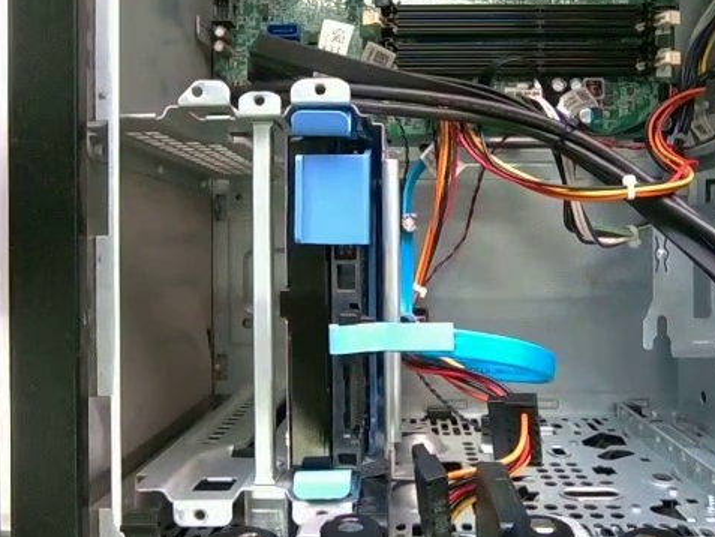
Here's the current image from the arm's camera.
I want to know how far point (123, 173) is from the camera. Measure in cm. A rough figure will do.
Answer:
22 cm.
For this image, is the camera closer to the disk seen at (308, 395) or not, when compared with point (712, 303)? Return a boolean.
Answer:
True
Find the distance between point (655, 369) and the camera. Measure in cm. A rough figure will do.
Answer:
32 cm.
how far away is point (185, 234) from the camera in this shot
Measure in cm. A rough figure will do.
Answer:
29 cm.
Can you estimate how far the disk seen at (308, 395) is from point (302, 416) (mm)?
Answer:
6 mm.
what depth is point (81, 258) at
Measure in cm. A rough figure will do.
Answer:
16 cm.
